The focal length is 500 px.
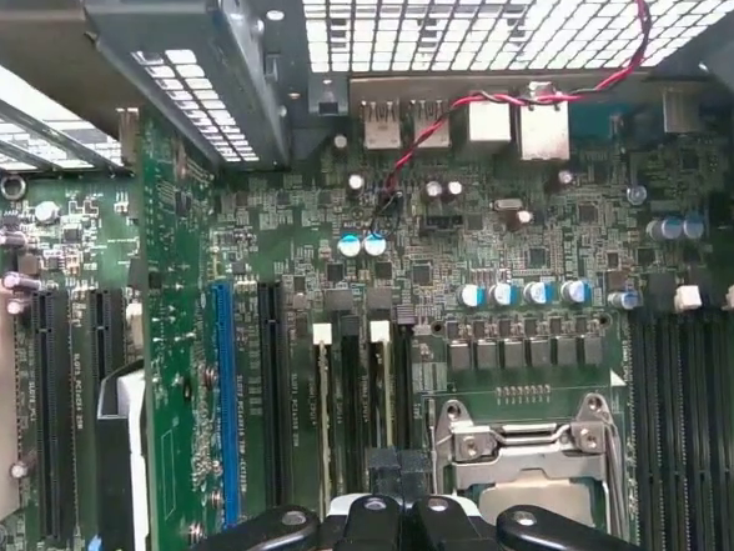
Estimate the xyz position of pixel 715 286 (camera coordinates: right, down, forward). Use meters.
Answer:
(0.130, 0.004, 0.183)

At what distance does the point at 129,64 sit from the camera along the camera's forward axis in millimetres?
99

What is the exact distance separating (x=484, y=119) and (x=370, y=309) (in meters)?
0.08

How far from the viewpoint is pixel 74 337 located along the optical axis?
0.604ft

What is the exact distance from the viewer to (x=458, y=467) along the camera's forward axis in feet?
0.61

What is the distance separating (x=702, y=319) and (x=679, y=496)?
7.1 centimetres

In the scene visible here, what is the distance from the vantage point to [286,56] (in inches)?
5.51

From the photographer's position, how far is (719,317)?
19.5 cm

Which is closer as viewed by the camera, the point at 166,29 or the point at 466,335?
the point at 166,29

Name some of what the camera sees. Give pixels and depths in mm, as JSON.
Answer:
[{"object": "CPU socket", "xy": [523, 467], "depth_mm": 185}]

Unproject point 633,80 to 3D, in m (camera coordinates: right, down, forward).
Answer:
(0.090, -0.066, 0.167)

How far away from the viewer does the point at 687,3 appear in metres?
0.12

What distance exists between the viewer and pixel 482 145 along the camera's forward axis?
0.564 feet

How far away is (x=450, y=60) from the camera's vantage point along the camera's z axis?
0.489 ft

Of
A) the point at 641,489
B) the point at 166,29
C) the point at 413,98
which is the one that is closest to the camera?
the point at 166,29

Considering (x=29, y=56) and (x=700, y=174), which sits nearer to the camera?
(x=29, y=56)

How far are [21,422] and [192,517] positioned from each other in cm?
8.8

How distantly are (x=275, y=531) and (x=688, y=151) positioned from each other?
20.7 cm
